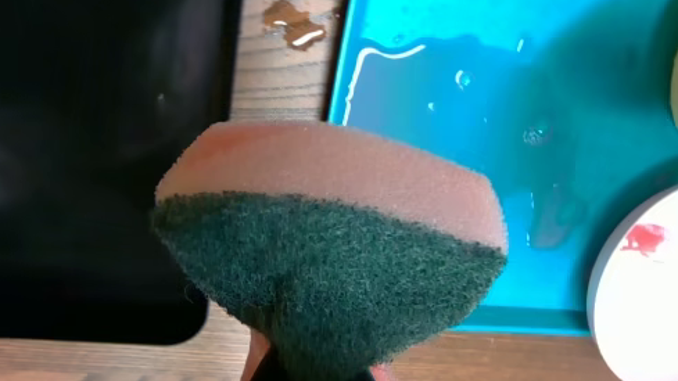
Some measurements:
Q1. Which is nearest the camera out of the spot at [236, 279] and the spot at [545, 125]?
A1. spot at [236, 279]

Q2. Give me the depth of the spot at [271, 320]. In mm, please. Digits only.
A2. 72

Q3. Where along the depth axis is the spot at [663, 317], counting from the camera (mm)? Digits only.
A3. 406

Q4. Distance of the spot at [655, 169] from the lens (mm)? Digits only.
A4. 365

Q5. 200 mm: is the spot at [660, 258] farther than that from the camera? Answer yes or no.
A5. Yes

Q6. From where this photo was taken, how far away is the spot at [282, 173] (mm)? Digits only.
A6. 64

